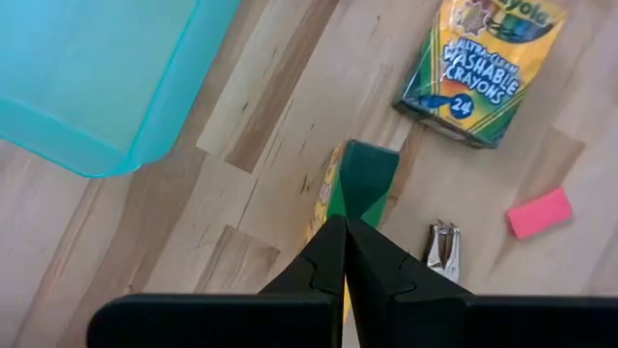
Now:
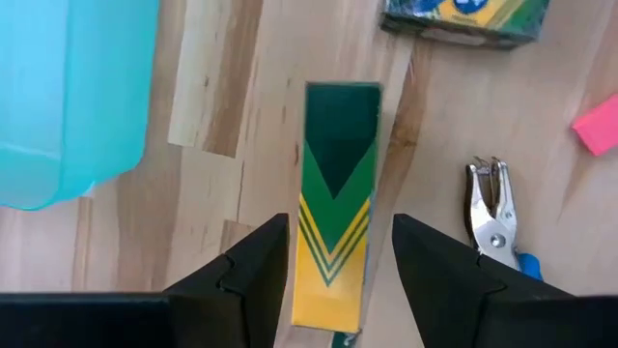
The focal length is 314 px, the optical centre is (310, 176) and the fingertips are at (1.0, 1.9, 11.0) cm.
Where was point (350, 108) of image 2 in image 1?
[376, 165]
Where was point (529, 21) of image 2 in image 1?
[494, 135]
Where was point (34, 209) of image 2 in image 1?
[91, 176]
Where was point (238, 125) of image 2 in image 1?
[262, 147]
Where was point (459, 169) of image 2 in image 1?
[424, 226]
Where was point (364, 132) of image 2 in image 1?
[382, 185]
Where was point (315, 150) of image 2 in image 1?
[344, 188]
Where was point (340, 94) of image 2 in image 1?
[372, 153]
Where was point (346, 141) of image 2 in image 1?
[367, 188]
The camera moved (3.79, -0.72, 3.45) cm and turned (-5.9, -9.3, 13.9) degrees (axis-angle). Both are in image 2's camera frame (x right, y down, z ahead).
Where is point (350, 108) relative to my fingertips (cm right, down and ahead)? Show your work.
Match in image 1: (376, 165)
Lens distortion: small
Without the rotation = (376, 165) rotated by (5.9, 9.3, -13.9) degrees = (423, 108)
Shift in x = 423 − 350 = 73 px
Pixels from centre = 423 − 310 = 113 px
Depth = (focal length × move right − pixels from centre × move ahead) / shift = (314 × 3.79 − 113 × 3.45) / 73 = (1190.06 − 389.85) / 73 = 800.21 / 73 = 11.0 cm
Right of the camera = (x − centre x) × depth / focal length = (350 − 310) × 11.0 / 314 = 1.4 cm
Down from the camera = (y − centre y) × depth / focal length = (108 − 176) × 11.0 / 314 = -2.4 cm
Offset = (right, down, depth) − fingertips = (1.4, -2.4, 11.0) − (1.0, 1.9, 11.0) = (0.4, -4.3, 0.0) cm
Between the fingers? no
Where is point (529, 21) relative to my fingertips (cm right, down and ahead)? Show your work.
Match in image 1: (494, 135)
Lens distortion: small
Without the rotation = (494, 135) rotated by (5.9, 9.3, -13.9) degrees = (554, 38)
Shift in x = 554 − 529 = 25 px
Pixels from centre = 554 − 310 = 244 px
Depth = (focal length × move right − pixels from centre × move ahead) / shift = (314 × 3.79 − 244 × 3.45) / 25 = (1190.06 − 841.8) / 25 = 348.26 / 25 = 13.9 cm
Right of the camera ≈ 9.8 cm
Down from the camera ≈ -7.0 cm
Offset = (right, down, depth) − fingertips = (9.8, -7.0, 13.9) − (1.0, 1.9, 11.0) = (8.8, -8.9, 2.9) cm
Between the fingers? no
